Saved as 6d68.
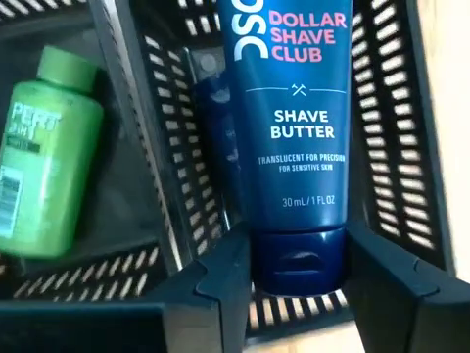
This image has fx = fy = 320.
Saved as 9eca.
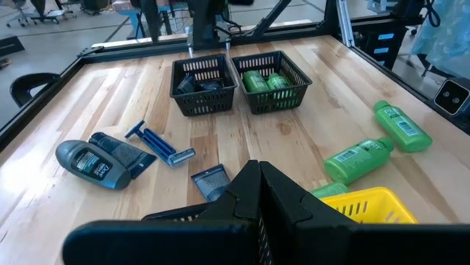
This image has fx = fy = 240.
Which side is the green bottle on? right
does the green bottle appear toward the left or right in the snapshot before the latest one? left
